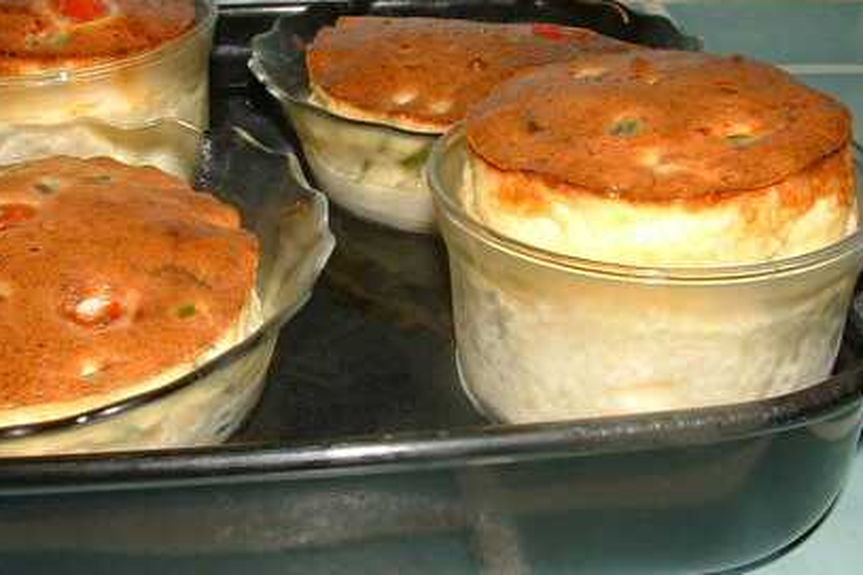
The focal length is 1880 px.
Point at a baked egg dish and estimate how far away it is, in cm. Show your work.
Position in the image: (403, 98)
Opposite edges: (306, 145), (624, 43)
Span in the image = sqrt((624 - 306)^2 + (145 - 43)^2) = 334 px
Physical span ≈ 9.9 cm
Distance from the camera = focal length * physical span / span in the image = 1880 * 9.9 / 334 = 55.7 cm
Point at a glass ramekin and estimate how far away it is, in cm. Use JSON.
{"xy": [68, 88], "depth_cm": 55.5}
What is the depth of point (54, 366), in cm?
44.6
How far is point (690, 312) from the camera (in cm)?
43.2
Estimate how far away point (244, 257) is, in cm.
48.9
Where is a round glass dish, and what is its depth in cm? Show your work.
Position in the image: (384, 147)
Opposite edges: (300, 134), (664, 20)
Span in the image = sqrt((664 - 300)^2 + (134 - 20)^2) = 381 px
Physical span ≈ 11.5 cm
Distance from the camera = focal length * physical span / span in the image = 1880 * 11.5 / 381 = 56.7 cm
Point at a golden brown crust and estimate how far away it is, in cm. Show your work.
Position in the image: (658, 124)
Opposite edges: (467, 124), (849, 124)
Span in the image = 849 - 467 = 382 px
Physical span ≈ 9.4 cm
Distance from the camera = focal length * physical span / span in the image = 1880 * 9.4 / 382 = 46.3 cm
